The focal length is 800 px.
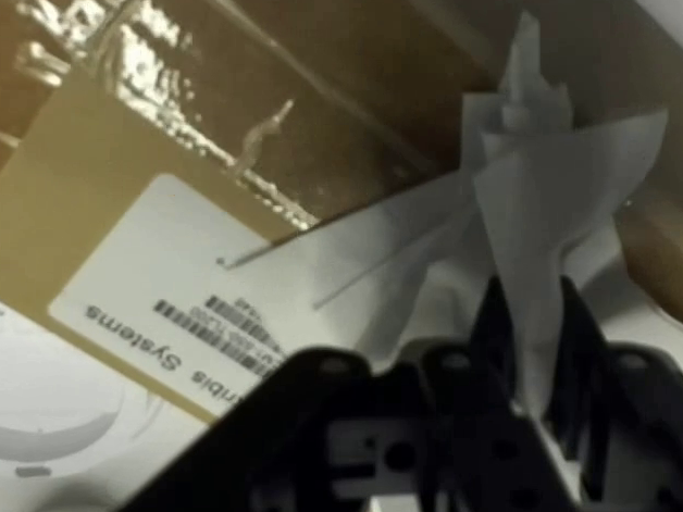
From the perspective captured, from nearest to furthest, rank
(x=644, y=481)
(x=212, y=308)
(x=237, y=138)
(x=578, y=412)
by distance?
(x=644, y=481) → (x=578, y=412) → (x=237, y=138) → (x=212, y=308)

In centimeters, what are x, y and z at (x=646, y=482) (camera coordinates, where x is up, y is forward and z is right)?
(-3.0, 10.5, 4.1)

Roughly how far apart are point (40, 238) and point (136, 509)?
0.313ft

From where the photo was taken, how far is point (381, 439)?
0.119 m

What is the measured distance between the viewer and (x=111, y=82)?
152 millimetres

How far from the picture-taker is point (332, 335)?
18.1cm

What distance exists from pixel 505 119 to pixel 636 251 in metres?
0.042

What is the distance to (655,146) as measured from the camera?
152 mm

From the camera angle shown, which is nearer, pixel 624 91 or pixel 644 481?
pixel 644 481

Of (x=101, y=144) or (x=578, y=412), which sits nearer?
(x=578, y=412)

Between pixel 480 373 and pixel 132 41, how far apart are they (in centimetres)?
8.7

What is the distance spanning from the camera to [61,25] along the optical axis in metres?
0.147

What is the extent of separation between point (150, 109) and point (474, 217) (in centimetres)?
6.6

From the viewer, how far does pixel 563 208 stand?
0.489 feet

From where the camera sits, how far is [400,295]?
0.168m

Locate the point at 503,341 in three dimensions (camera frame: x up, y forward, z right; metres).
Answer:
(-0.015, 0.138, 0.028)

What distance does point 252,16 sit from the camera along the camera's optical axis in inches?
5.64

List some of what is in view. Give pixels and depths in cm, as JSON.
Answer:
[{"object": "tissue", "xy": [541, 205], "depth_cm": 14.8}]
